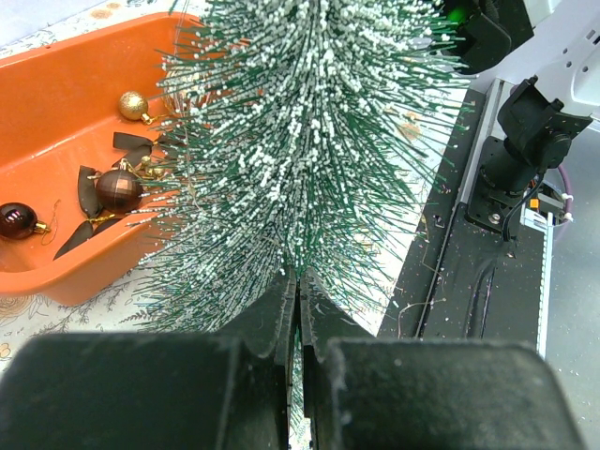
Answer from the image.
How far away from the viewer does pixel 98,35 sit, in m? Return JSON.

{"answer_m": 0.443}

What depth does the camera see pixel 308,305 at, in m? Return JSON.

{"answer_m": 0.102}

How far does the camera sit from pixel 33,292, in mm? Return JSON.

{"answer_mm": 249}

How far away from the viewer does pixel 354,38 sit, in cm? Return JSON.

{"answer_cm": 10.7}

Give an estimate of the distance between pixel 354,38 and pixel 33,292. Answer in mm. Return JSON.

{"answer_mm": 265}

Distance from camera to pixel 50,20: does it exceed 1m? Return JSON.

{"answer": false}

